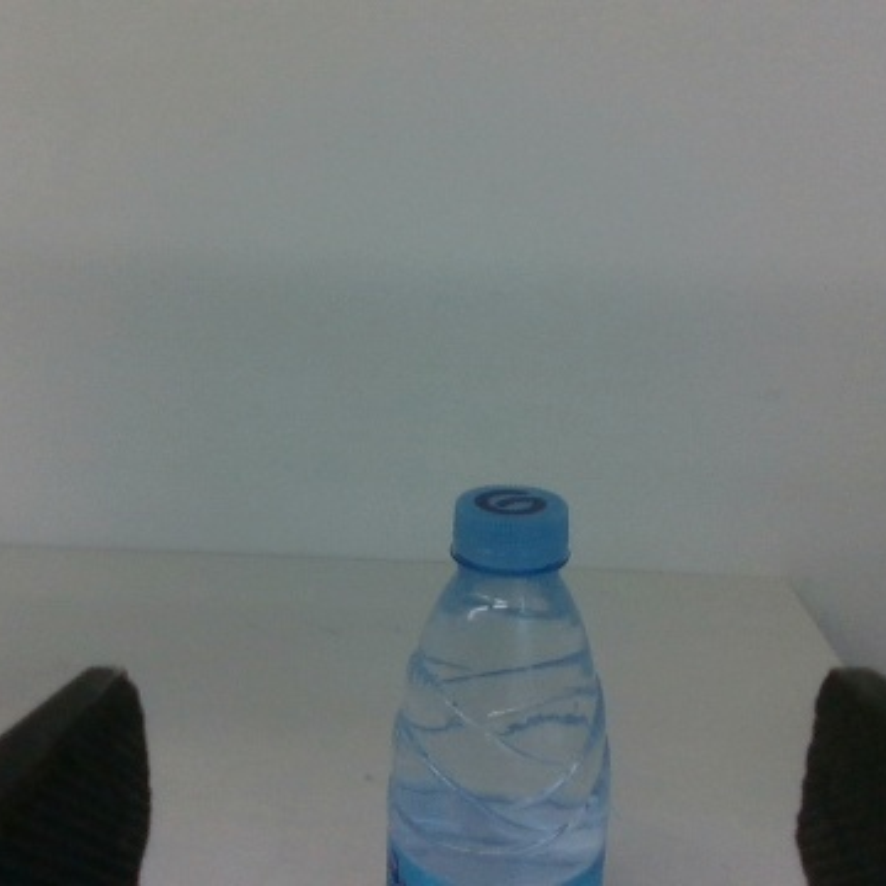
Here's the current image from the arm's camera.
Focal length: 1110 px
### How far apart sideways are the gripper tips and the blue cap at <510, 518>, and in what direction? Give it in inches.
right 0.7

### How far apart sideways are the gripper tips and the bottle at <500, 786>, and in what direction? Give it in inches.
right 0.6

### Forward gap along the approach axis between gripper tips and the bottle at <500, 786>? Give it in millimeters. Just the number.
148

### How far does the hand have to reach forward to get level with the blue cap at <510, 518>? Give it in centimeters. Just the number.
17.3

